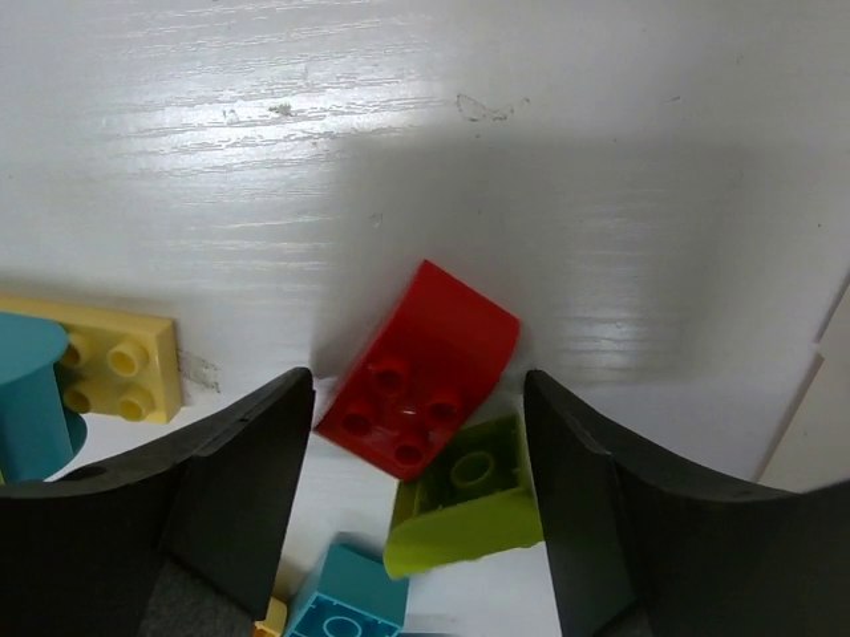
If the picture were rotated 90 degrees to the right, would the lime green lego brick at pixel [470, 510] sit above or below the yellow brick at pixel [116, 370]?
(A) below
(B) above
(A)
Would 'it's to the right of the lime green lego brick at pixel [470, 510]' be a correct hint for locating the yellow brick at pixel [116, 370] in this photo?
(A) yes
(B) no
(B)
